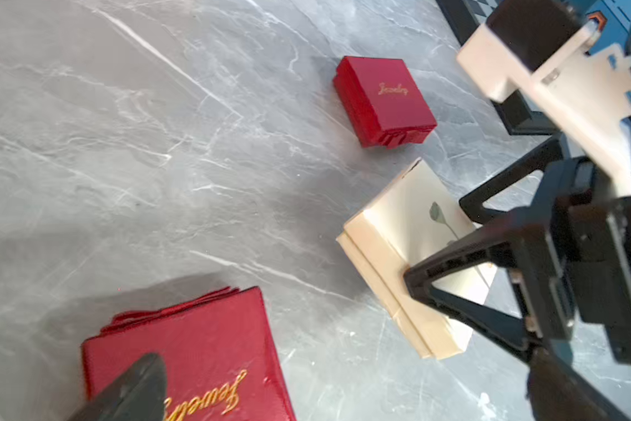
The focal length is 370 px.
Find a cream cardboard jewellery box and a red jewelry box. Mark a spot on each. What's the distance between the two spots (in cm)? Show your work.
Cream cardboard jewellery box: at (411, 219), depth: about 22.6 cm
Red jewelry box: at (388, 113), depth: about 36.0 cm
Offset in the image plane: about 7.5 cm
Depth offset = 36.0 - 22.6 = 13.4 cm
Straight-line distance = sqrt(offset in the image plane^2 + depth offset^2) = sqrt(7.5^2 + 13.4^2) = 15.4 cm
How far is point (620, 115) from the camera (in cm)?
15.9
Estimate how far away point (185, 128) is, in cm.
28.2
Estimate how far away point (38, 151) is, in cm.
22.4
